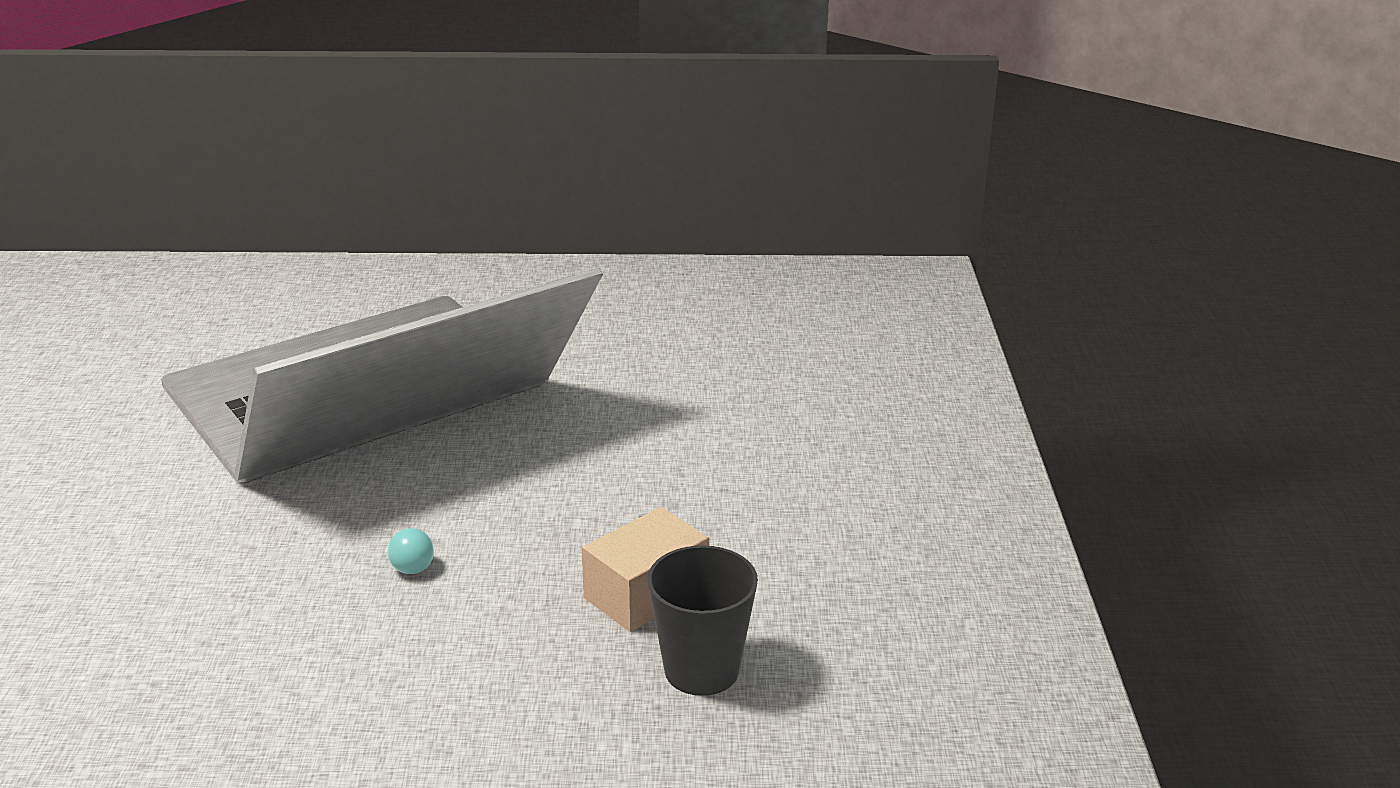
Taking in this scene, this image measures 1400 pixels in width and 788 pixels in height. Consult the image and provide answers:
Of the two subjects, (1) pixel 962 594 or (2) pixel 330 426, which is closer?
(1) pixel 962 594

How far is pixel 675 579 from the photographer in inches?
46.72

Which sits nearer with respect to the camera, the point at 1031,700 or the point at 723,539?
the point at 1031,700

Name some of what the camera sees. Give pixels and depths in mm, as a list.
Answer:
- laptop [376,375]: 1360 mm
- cup [702,636]: 1129 mm

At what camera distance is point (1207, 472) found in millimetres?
2571

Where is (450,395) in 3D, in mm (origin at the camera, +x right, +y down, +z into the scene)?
(-249, 2, 1489)

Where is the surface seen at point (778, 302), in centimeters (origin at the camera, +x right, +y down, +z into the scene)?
(9.2, -10.8, 175.4)

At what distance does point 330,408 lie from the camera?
1.374m

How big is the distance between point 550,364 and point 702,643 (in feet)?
1.626

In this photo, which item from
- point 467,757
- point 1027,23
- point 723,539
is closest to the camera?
point 467,757

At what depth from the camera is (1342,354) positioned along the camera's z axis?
2.936 meters

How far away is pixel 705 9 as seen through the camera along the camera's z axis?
9.410 feet

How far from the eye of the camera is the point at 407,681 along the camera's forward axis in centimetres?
118.3

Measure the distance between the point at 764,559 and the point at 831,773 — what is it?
26.4cm

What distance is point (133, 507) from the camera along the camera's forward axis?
138.7 centimetres

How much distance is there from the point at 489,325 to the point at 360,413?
0.154 meters

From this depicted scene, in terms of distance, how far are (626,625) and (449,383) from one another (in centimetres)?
35.4

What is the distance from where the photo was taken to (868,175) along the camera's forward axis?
181.2cm
